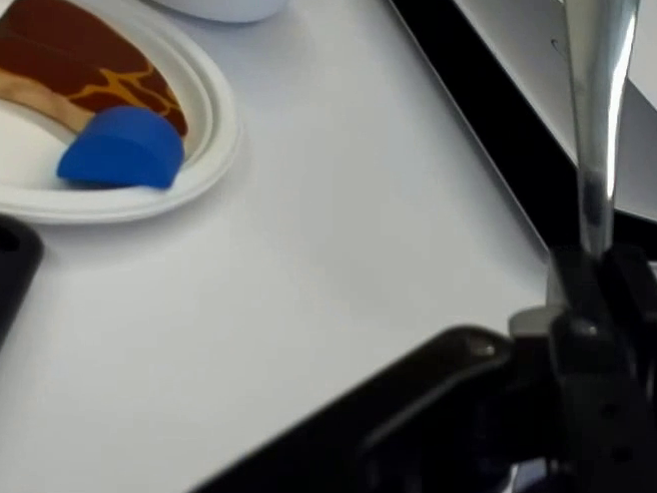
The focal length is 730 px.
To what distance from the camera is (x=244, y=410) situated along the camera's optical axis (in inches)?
9.48

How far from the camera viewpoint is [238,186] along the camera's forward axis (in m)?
0.314

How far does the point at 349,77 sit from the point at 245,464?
0.346 metres

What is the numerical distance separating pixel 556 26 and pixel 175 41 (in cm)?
33.4

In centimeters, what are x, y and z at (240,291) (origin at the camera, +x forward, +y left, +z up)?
(27.5, 3.0, -1.6)

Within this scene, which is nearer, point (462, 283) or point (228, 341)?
point (228, 341)

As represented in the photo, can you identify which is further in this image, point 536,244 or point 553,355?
point 536,244

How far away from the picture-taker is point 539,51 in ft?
1.542

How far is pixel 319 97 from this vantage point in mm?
391

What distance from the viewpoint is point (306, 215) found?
0.320m

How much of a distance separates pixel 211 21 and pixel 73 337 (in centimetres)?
21.8

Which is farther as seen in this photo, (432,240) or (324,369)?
(432,240)

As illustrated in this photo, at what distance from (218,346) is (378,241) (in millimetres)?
100

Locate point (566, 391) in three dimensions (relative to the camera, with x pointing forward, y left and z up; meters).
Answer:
(0.098, -0.033, -0.020)

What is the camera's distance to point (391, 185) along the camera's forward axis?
0.363 m

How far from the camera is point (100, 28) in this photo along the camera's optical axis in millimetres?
326

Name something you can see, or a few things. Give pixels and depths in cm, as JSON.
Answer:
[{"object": "silver spoon", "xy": [600, 31], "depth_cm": 15.9}, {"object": "laptop", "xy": [493, 31], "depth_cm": 44.2}, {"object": "blue block", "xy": [124, 148], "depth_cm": 26.1}]

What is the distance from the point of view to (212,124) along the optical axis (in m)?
0.315
